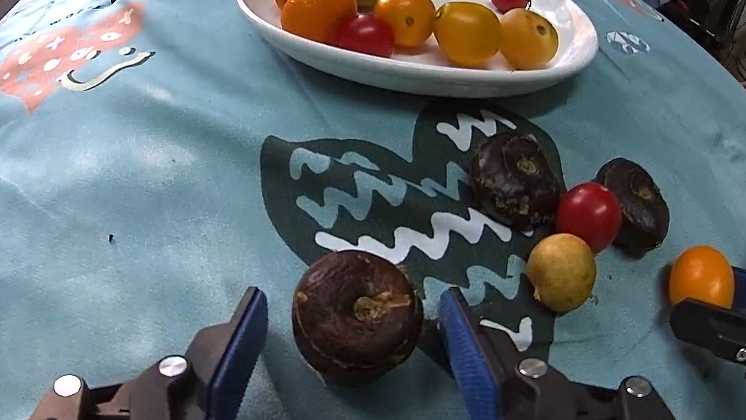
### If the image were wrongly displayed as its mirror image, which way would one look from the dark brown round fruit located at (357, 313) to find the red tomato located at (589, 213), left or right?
left

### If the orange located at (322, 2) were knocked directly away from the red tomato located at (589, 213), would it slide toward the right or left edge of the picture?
left

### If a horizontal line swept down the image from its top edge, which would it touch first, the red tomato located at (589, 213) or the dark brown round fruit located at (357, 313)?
the red tomato

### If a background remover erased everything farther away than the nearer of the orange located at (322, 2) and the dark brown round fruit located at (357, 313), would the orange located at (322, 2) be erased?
yes

